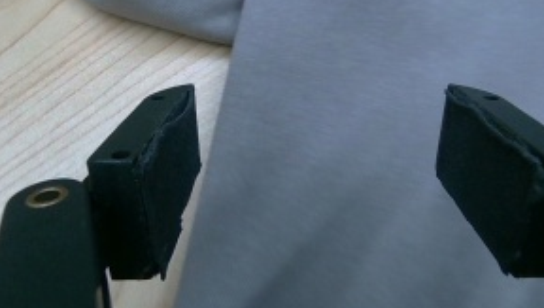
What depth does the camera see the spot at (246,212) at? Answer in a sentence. The estimated depth of the spot at (246,212) from the camera is 15 centimeters.
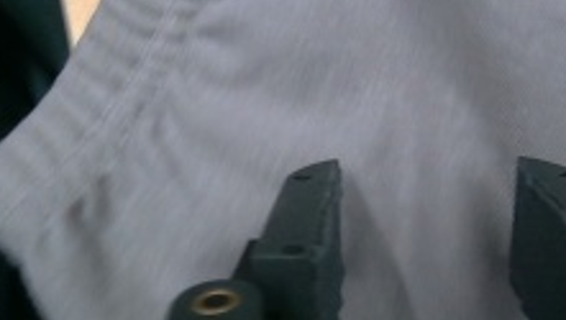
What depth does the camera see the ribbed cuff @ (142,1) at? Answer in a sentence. The estimated depth of the ribbed cuff @ (142,1) from the camera is 18 centimeters.
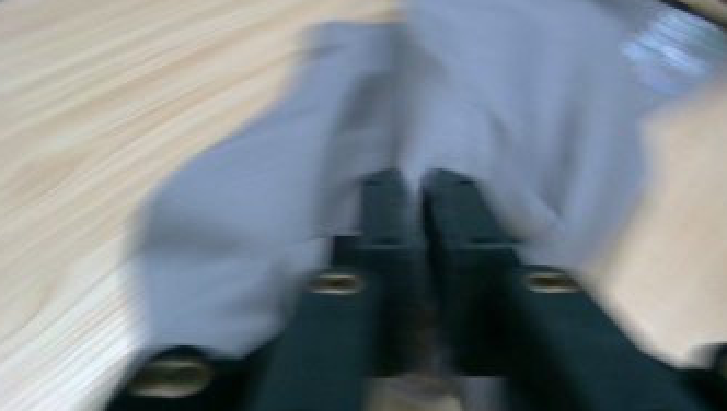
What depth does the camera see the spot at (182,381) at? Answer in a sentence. The estimated depth of the spot at (182,381) from the camera is 6 centimeters.
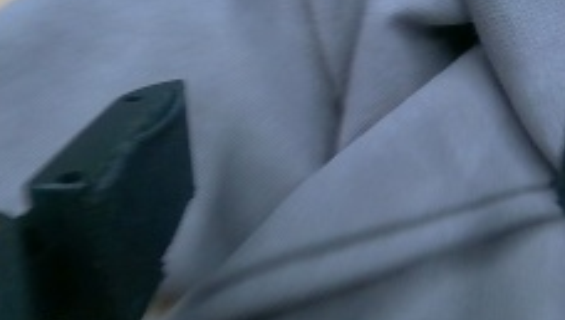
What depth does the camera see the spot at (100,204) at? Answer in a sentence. The estimated depth of the spot at (100,204) from the camera is 7 centimeters.
